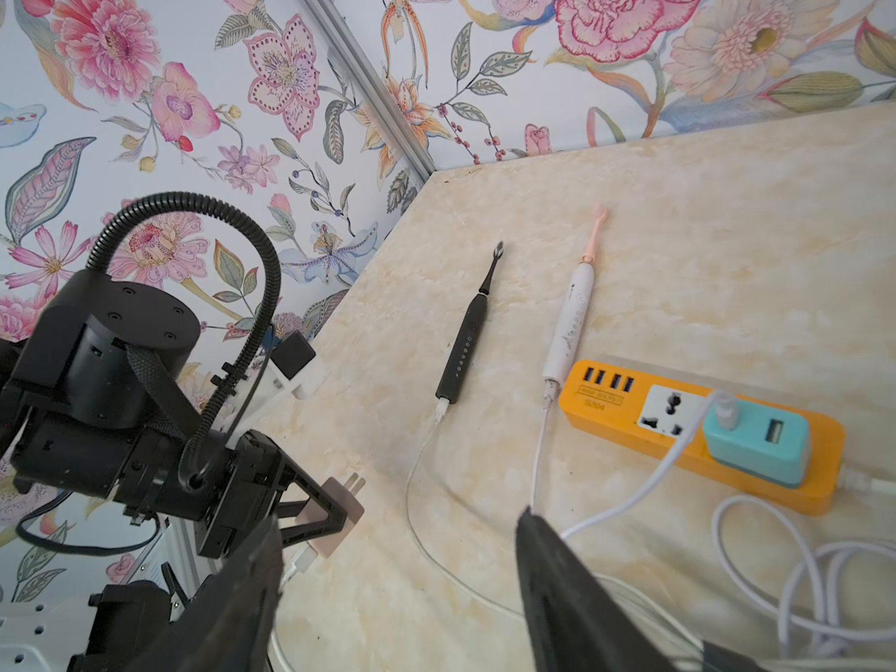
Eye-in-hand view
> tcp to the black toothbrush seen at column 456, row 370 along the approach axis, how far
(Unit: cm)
~29.9 cm.
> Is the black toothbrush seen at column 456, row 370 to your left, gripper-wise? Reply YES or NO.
NO.
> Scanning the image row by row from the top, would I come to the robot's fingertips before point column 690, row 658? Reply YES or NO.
YES.
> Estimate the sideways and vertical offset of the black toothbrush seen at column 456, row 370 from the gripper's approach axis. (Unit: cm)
Right by 5.9 cm and down by 14.2 cm.
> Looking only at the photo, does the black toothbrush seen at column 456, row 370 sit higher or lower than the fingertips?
Higher.
